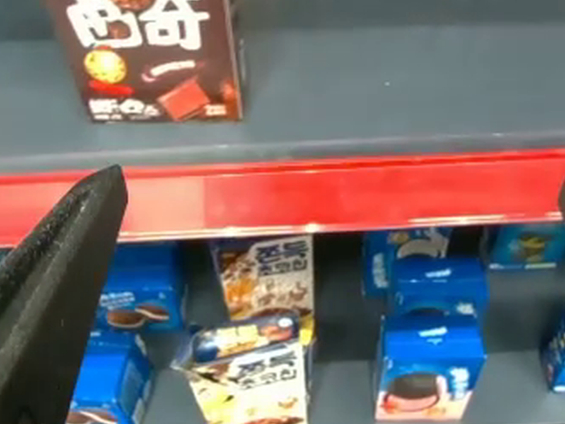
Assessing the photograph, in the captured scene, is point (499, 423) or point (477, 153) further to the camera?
point (499, 423)

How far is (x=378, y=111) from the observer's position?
0.32m

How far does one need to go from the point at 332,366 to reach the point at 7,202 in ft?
1.35

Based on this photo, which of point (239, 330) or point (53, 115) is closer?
point (53, 115)

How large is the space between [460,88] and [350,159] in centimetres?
8.4

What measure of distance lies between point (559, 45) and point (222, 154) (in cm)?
22.4

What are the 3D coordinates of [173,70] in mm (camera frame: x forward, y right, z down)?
(294, -56, -73)

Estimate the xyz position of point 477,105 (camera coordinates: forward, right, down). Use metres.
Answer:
(0.313, 0.109, -0.060)

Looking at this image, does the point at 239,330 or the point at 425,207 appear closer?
the point at 425,207

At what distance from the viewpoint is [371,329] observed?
647 millimetres

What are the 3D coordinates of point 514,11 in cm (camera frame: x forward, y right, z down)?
(38.0, 15.8, -13.7)

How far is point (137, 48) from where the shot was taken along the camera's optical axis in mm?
285

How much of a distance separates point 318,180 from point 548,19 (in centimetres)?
20.5

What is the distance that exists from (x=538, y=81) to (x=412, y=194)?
0.349 feet

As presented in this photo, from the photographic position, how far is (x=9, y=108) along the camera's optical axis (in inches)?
13.07

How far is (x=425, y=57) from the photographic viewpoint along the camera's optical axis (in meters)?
0.35

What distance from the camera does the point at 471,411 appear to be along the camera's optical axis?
1.864 ft

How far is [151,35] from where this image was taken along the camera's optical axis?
279 millimetres

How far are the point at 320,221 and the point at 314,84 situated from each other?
8.4 centimetres

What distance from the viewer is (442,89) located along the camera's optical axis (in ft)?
1.06

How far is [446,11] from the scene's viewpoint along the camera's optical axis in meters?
0.39

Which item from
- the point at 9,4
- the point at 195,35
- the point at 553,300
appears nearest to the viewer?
the point at 195,35

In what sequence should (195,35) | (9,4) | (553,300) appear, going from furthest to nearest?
(553,300) → (9,4) → (195,35)
